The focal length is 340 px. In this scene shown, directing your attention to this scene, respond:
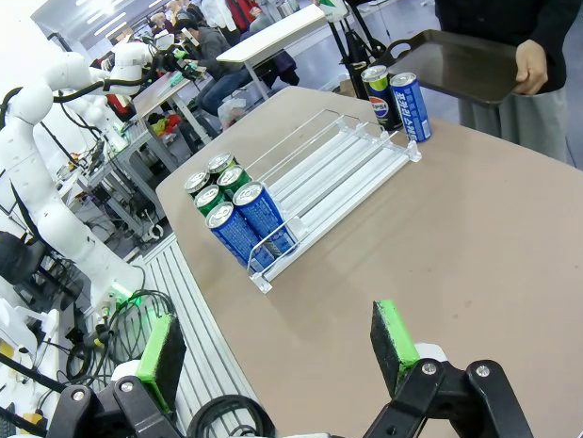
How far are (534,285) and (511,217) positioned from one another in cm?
11.9

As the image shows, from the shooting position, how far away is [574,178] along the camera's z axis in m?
0.407

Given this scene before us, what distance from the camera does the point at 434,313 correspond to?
398 millimetres

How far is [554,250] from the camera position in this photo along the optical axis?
0.363 m

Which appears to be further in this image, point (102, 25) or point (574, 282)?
point (102, 25)

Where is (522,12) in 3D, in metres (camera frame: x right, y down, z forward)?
(0.534, -0.483, 0.560)

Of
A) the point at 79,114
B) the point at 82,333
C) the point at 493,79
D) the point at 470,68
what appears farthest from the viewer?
the point at 79,114

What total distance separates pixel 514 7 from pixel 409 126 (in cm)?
43.0

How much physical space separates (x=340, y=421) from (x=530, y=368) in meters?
0.232

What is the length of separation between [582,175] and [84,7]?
5.631m

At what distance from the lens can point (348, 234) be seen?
1.833ft

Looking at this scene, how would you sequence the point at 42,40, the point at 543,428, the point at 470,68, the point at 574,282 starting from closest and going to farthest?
the point at 543,428
the point at 574,282
the point at 470,68
the point at 42,40

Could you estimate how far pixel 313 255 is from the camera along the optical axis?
1.846 ft

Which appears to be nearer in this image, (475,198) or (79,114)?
(475,198)

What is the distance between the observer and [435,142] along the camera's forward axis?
61.3 cm

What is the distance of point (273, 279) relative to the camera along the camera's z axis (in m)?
0.567

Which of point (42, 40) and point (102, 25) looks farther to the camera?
point (102, 25)

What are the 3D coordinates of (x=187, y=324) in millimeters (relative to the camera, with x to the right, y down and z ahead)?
(-255, 258, 790)

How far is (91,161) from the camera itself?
2.431m

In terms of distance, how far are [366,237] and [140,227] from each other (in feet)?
8.281

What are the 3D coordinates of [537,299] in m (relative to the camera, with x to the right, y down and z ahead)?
(0.303, 0.097, 0.337)

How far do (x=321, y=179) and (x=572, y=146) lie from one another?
164.9 centimetres

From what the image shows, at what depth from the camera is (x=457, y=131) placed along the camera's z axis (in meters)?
0.607
